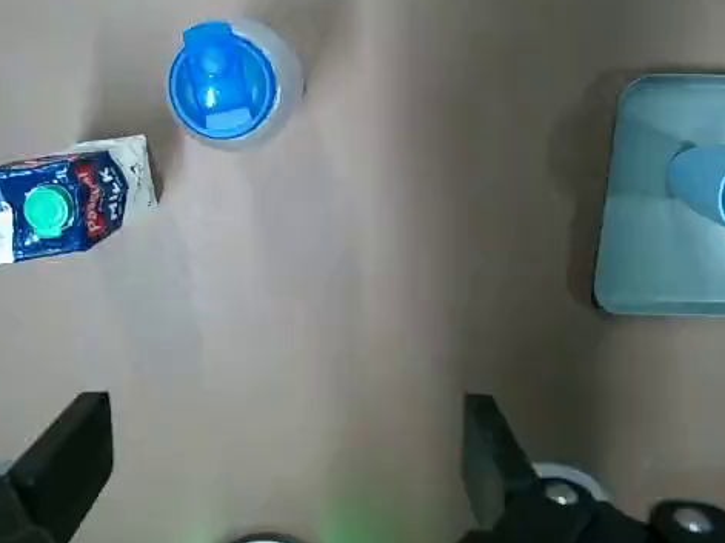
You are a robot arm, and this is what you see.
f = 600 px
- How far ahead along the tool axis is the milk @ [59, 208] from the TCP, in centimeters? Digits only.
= 26.2
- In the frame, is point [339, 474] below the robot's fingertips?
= yes
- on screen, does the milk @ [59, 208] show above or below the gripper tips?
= above
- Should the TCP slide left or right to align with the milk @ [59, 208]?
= left
